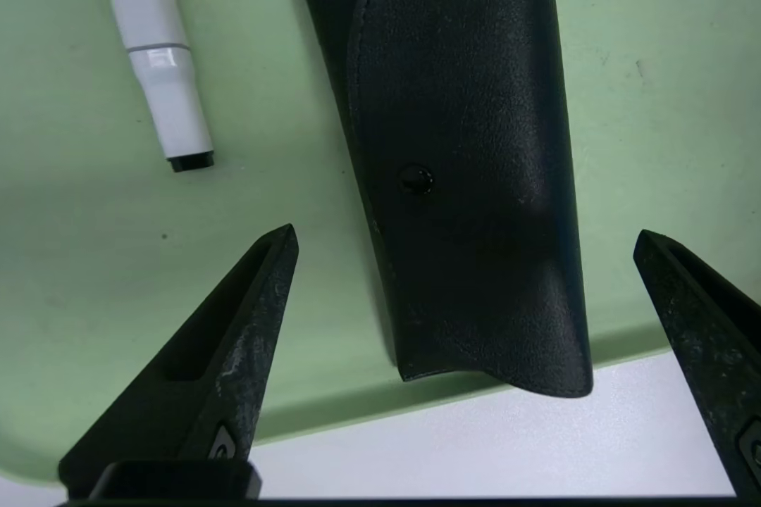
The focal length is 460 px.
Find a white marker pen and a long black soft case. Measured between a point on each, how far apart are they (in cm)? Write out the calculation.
White marker pen: at (166, 91), depth ≈ 13.7 cm
Long black soft case: at (465, 196), depth ≈ 13.7 cm
Offset in the image plane ≈ 9.6 cm
Depth offset = 13.7 - 13.7 = 0.0 cm
Straight-line distance = √(offset in the image plane² + depth offset²) = √(9.6² + 0.0²) = 9.6 cm
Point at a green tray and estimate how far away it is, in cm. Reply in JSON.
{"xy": [719, 141], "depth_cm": 18.0}
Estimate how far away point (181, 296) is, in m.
0.169
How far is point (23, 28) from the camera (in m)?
0.139
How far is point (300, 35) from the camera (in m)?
0.149
